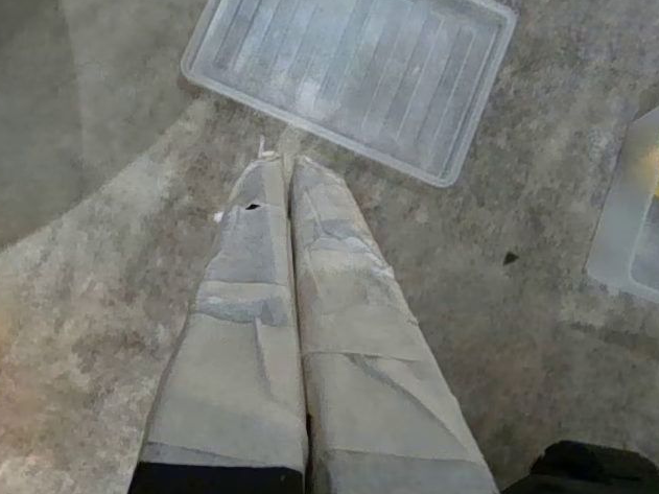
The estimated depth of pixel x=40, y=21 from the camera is 57.7 cm.
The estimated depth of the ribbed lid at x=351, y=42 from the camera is 63.8 cm.
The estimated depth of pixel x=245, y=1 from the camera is 61.9 cm.
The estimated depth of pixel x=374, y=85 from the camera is 64.0 cm.
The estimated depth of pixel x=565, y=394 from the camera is 66.2 cm.
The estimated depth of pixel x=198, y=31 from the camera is 60.8 cm.
